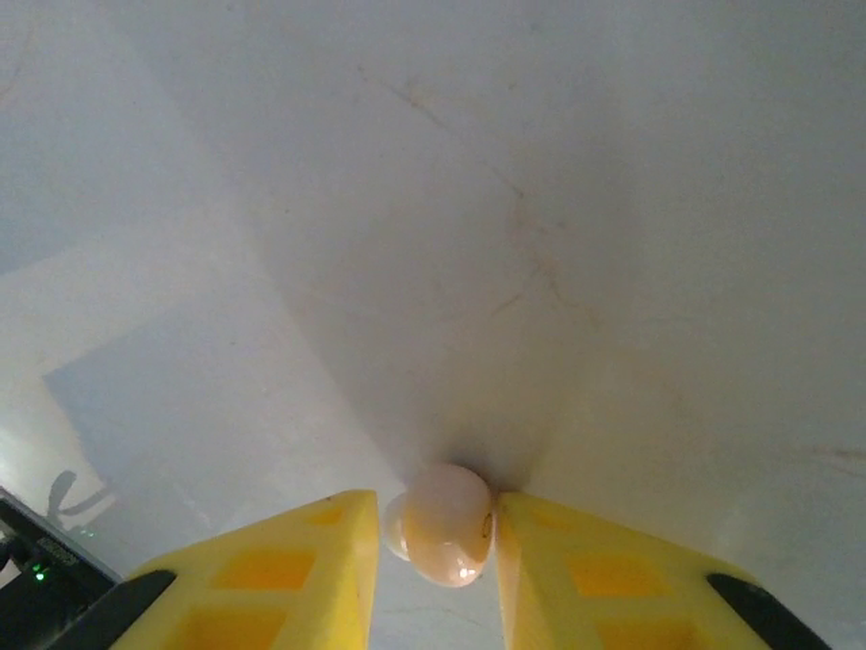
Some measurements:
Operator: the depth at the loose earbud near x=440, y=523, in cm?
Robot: Around 8.2 centimetres.
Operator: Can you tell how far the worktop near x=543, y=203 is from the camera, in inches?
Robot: The depth is 2.4 inches.
